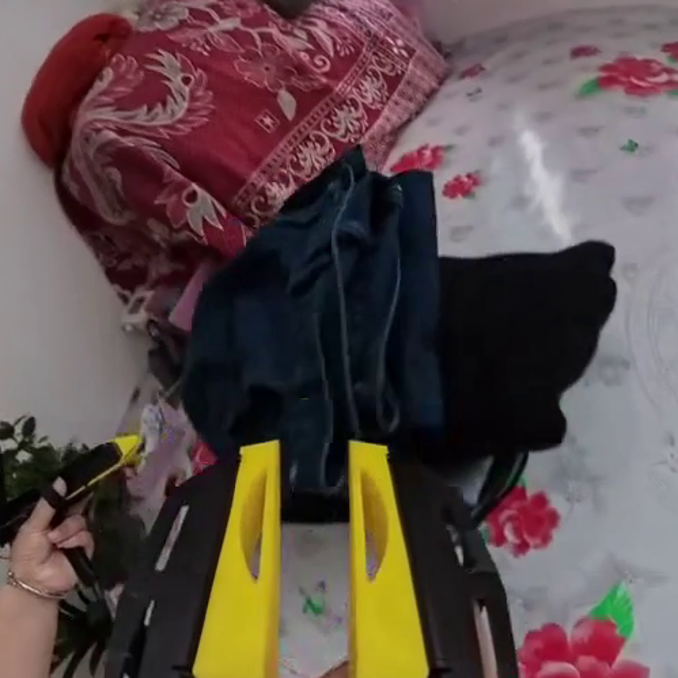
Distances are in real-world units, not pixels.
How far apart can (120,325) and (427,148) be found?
0.989m

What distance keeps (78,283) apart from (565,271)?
119.6 cm

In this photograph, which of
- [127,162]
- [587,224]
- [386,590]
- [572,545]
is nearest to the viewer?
[386,590]

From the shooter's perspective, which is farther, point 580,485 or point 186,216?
point 186,216

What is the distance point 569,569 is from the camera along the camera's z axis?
28.6 cm

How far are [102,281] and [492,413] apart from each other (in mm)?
1166

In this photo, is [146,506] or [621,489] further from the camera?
[146,506]

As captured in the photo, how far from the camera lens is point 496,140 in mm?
732

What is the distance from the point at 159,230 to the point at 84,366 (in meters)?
0.578

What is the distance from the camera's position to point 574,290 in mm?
330

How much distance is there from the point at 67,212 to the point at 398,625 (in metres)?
1.309

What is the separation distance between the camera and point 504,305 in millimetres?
327

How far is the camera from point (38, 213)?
3.027 ft

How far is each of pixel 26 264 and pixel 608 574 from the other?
1.405 m

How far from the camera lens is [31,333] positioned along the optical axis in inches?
35.89

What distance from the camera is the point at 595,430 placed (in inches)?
13.85

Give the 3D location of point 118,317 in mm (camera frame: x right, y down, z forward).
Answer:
(-680, -102, 1090)

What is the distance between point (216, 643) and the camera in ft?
0.162

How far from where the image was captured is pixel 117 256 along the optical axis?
41.64 inches

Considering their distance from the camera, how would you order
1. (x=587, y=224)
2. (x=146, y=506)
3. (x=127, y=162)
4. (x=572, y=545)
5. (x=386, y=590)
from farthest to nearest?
(x=146, y=506) > (x=127, y=162) > (x=587, y=224) > (x=572, y=545) > (x=386, y=590)

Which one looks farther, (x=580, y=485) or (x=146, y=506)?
(x=146, y=506)

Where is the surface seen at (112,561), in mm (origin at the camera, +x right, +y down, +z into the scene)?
(-476, 438, 601)

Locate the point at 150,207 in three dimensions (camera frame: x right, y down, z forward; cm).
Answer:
(-35.8, -28.1, 69.9)
